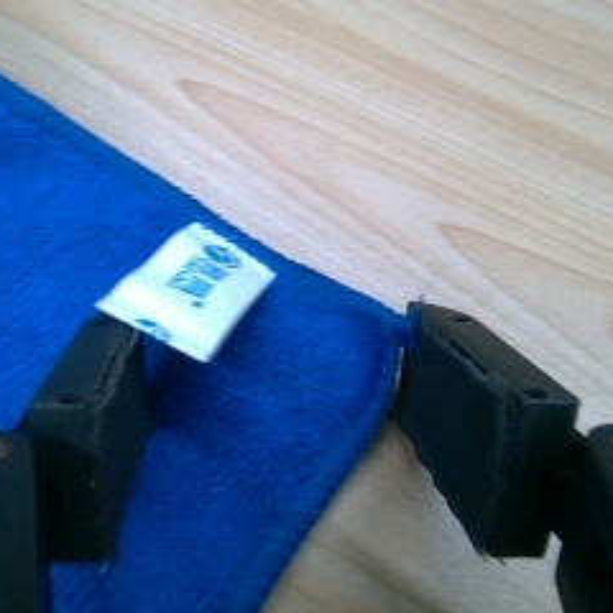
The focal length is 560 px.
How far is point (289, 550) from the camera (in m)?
0.09
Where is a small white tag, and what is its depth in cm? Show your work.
Location: (185, 300)
Endpoints: (149, 261), (234, 327)
Span in the image = √((234 − 149)² + (327 − 261)²) = 108 px
Real span ≈ 1.7 cm
Depth = focal length × real span ÷ span in the image = 560 × 1.7 ÷ 108 = 8.8 cm
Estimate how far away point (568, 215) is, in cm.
12.5
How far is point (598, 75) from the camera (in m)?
0.14
